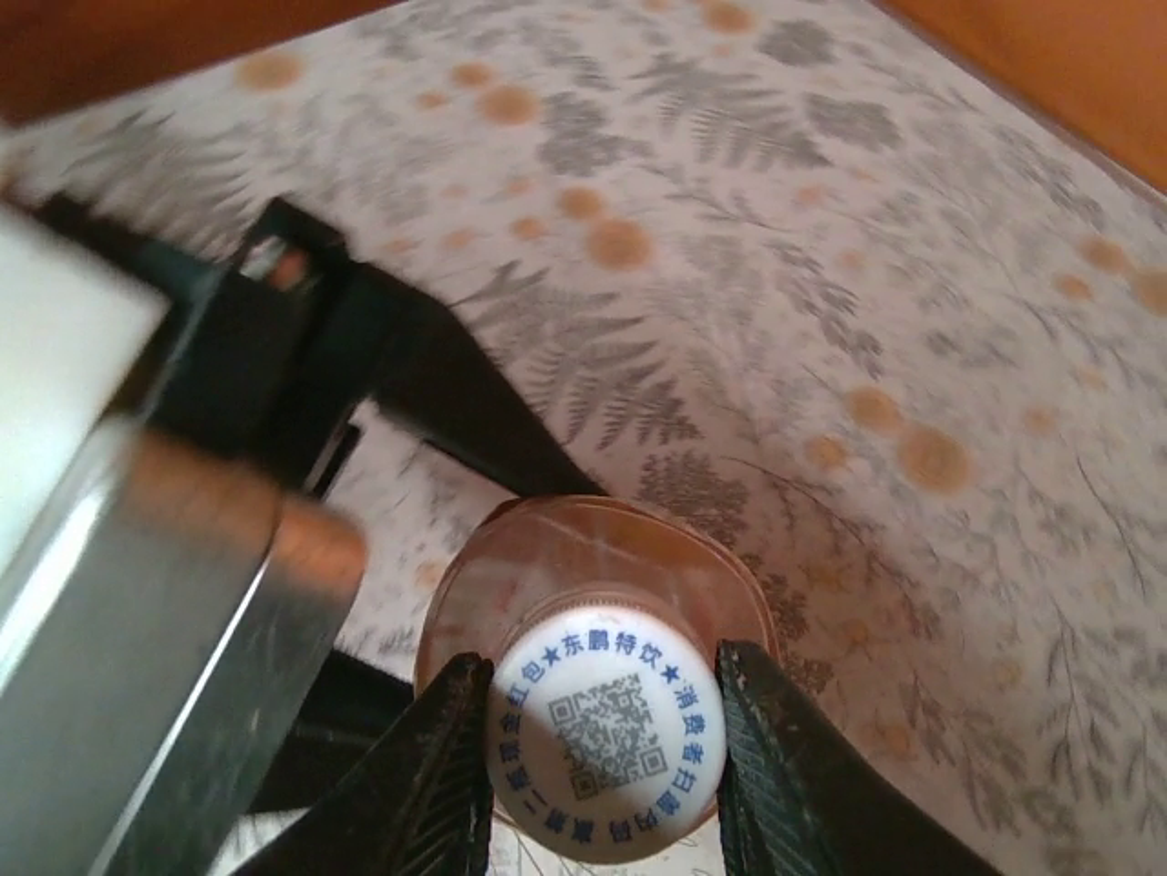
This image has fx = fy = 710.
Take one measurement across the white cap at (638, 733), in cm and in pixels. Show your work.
True span: about 2.8 cm
Endpoints: (485, 733), (724, 733)
Span in the image = 724 - 485 = 239 px
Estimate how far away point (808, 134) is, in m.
0.482
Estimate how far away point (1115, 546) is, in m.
0.345
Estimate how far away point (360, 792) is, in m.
0.063
